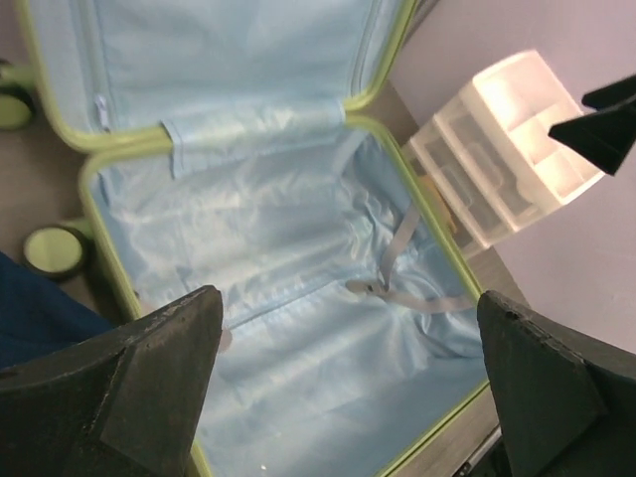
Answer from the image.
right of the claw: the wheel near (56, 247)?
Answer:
nope
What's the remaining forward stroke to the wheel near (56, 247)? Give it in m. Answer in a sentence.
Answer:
The wheel near (56, 247) lies ahead of the gripper tips, along the gripper axis, by 0.188 meters.
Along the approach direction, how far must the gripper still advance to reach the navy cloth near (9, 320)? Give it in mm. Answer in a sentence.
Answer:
Moving straight along its axis, the tool tip reaches the level of the navy cloth near (9, 320) after 82 millimeters.
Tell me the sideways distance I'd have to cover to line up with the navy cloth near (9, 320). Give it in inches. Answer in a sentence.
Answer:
Laterally, the navy cloth near (9, 320) lies away from the gripper tips by 10.5 inches left.
